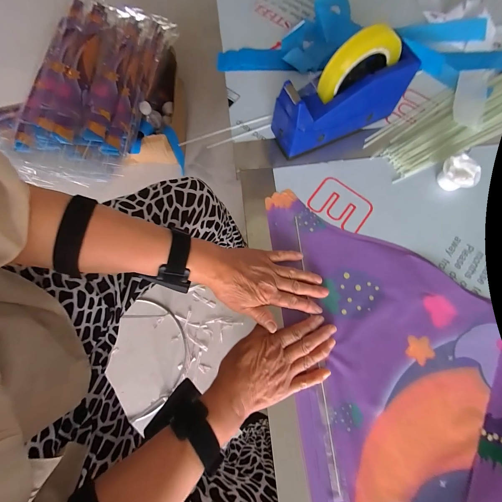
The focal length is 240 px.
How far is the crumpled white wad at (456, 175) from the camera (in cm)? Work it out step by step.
Edge pixels: (437, 175), (480, 174)
True size ≈ 6.8 cm
Size in the image = sqrt((480 - 437)^2 + (175 - 174)^2) = 43 px
Distance = focal length * true size / size in the image = 240 * 6.8 / 43 = 38.0 cm
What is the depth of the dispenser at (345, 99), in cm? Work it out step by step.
Edge pixels: (277, 142), (410, 50)
True size ≈ 24.5 cm
Size in the image = sqrt((410 - 277)^2 + (142 - 50)^2) = 162 px
Distance = focal length * true size / size in the image = 240 * 24.5 / 162 = 36.3 cm
